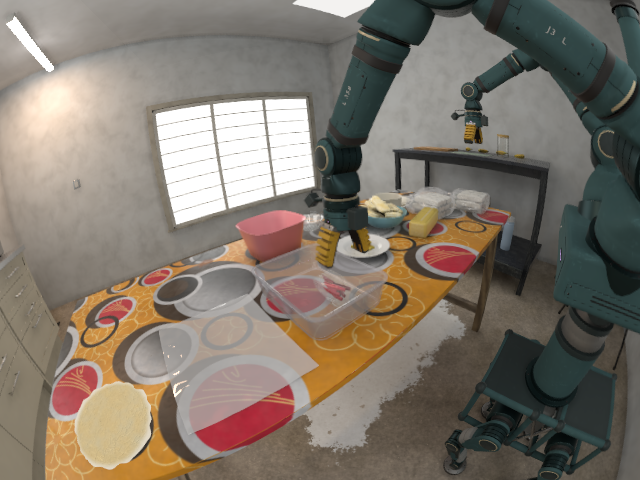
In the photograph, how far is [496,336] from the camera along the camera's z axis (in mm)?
1172

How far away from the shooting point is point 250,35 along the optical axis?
230.6 cm

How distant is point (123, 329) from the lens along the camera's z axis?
1.554 ft

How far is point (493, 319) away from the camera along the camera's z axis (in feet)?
4.282

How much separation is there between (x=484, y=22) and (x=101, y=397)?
2.702ft

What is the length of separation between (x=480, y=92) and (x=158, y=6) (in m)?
2.491

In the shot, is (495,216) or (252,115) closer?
(495,216)

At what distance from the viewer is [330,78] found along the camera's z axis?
3.212 meters

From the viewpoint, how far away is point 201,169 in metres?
2.522

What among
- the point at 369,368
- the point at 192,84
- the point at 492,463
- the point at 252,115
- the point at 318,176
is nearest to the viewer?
the point at 492,463

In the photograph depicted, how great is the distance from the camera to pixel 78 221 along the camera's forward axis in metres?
1.755

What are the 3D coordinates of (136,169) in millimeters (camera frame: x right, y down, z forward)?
(-1927, -740, 2068)

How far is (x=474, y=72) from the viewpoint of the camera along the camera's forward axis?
1.731 metres

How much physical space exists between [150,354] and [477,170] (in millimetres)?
2774

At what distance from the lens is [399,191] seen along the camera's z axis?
1.484m

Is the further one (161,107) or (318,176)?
(318,176)

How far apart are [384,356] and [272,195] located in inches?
98.21

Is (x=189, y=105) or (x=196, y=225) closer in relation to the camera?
(x=189, y=105)

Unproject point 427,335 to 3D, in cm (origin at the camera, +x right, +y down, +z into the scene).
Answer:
(63.5, 56.4, 131.4)

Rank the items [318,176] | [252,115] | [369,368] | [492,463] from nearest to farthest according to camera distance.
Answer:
[492,463]
[369,368]
[252,115]
[318,176]

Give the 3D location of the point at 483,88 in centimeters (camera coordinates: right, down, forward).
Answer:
(56.4, -52.2, 62.3)

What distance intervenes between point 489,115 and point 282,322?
2.546 m

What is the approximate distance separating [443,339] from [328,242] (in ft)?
3.959
